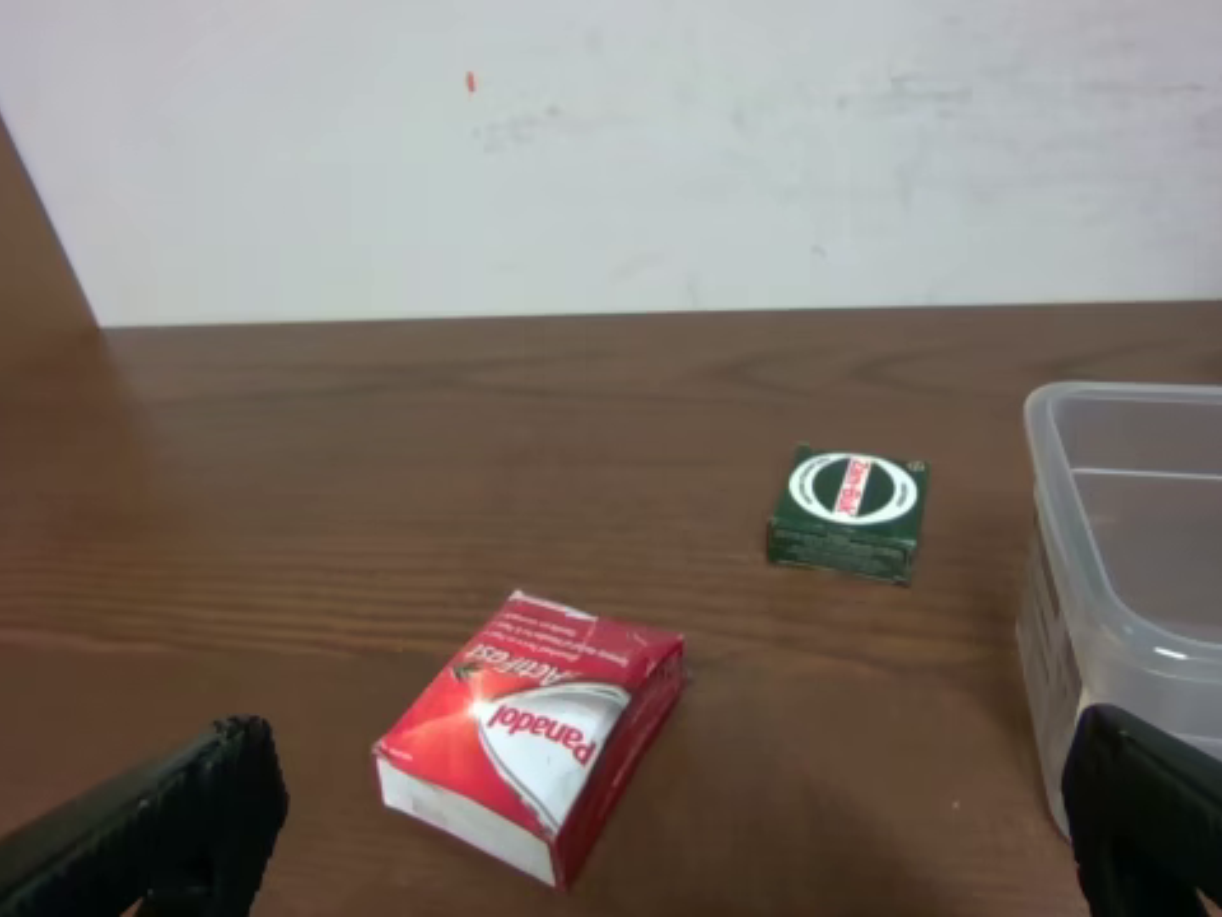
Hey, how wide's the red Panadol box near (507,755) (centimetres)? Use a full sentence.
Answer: The red Panadol box near (507,755) has a width of 7.3 centimetres.
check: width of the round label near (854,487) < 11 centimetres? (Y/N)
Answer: Y
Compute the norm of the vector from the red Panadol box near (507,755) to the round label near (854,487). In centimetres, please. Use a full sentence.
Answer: The distance separating the red Panadol box near (507,755) and the round label near (854,487) is roughly 19.4 centimetres.
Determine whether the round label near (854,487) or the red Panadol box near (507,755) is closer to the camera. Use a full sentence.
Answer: Comparing how far the round label near (854,487) and the red Panadol box near (507,755) are from the camera, the nearer is the red Panadol box.
